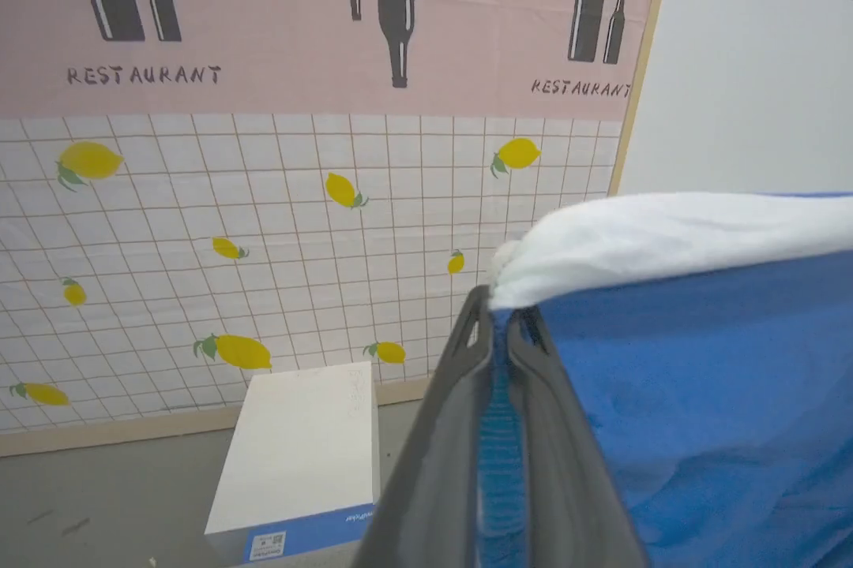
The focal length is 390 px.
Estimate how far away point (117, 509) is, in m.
0.615
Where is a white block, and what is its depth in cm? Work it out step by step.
Location: (298, 490)
Edge pixels: (222, 473), (377, 453)
Apparent size = sqrt((377 - 222)^2 + (473 - 453)^2) = 156 px
Real size: about 22.5 cm
Distance from the camera = focal length * real size / apparent size = 390 * 22.5 / 156 = 56.2 cm
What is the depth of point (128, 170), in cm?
48.6
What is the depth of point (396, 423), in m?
0.814
